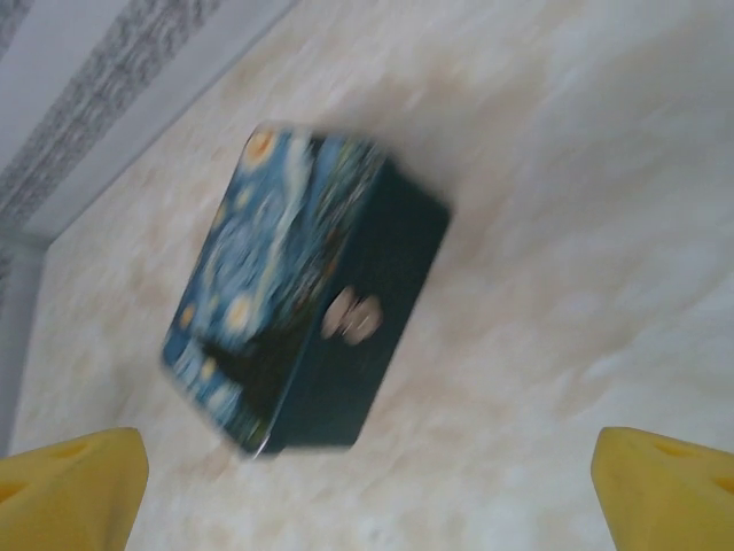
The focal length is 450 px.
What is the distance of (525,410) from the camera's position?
0.219 metres

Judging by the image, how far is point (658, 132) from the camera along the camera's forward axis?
0.214 meters

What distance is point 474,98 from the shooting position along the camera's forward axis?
0.288 m

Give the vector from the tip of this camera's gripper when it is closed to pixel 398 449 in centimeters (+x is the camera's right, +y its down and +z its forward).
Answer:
(1.7, 6.1, 16.4)

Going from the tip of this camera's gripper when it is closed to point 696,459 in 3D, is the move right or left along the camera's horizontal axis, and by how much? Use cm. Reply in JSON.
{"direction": "right", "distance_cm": 5.4}

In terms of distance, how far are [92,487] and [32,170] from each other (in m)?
0.790

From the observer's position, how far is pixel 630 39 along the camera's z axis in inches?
9.21

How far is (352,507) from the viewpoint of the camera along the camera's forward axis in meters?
0.266

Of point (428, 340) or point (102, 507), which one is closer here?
point (102, 507)

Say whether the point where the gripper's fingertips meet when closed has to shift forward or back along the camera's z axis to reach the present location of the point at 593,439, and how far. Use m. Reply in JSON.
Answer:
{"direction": "forward", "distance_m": 0.105}

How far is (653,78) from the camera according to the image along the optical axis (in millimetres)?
221

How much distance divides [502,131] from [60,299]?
0.705 metres

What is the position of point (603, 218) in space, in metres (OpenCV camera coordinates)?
(0.116, -0.030, 0.220)

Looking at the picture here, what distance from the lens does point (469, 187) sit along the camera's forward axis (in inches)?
10.73

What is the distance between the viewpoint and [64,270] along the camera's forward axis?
709 millimetres

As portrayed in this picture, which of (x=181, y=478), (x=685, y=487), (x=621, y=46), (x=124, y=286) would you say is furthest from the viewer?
(x=124, y=286)

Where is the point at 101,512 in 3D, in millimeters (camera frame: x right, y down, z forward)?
(-48, 42, 80)

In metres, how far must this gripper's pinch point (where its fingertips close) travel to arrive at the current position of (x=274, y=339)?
0.148

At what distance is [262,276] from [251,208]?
1.94 inches

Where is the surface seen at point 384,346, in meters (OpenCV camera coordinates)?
(0.010, 0.038, 0.265)

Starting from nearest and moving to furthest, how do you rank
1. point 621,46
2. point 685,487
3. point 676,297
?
point 685,487 → point 676,297 → point 621,46

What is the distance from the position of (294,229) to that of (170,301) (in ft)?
0.921

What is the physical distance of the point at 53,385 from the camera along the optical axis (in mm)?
614

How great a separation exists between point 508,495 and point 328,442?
0.326 ft

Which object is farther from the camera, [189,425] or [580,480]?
[189,425]

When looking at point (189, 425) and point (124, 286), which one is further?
point (124, 286)

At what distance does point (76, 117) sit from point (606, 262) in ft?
2.218
